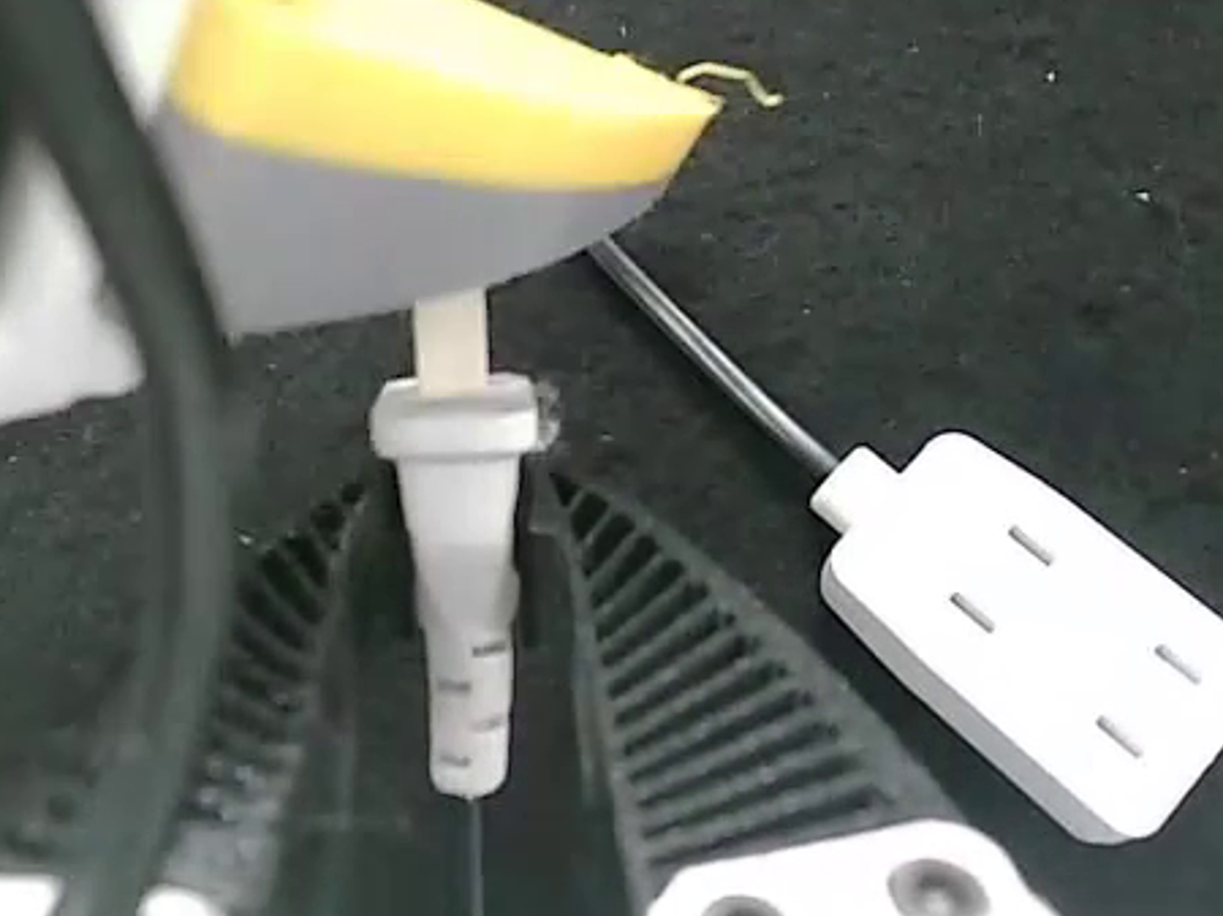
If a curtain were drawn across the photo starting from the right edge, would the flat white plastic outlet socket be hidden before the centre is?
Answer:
Yes.
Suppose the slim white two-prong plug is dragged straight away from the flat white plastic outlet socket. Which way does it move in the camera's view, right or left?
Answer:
Left.
